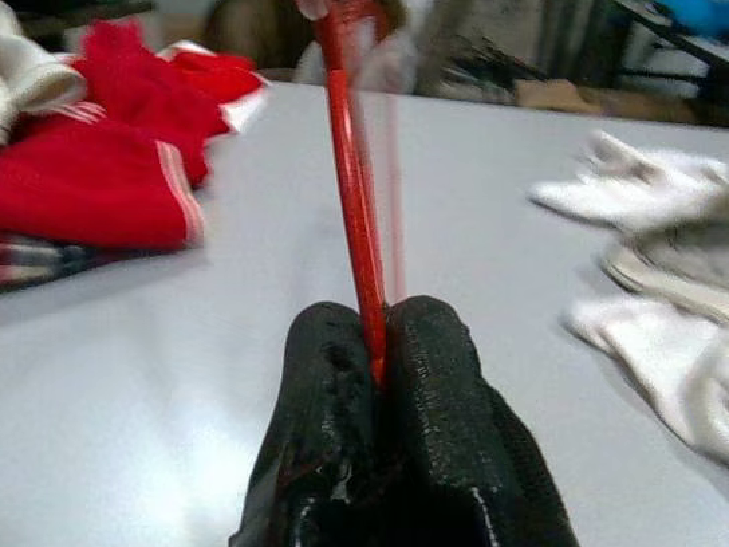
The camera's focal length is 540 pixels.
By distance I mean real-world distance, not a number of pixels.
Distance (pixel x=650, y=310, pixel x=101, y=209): 290 millimeters.
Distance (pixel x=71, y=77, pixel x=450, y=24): 1048 millimeters.
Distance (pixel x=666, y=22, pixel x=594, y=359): 1401 millimeters.
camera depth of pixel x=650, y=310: 283 millimeters.
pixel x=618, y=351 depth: 263 millimeters.
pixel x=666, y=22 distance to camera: 1341 millimeters.
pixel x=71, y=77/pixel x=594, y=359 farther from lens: Pixel x=71, y=77.
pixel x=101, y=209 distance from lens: 279 millimeters.
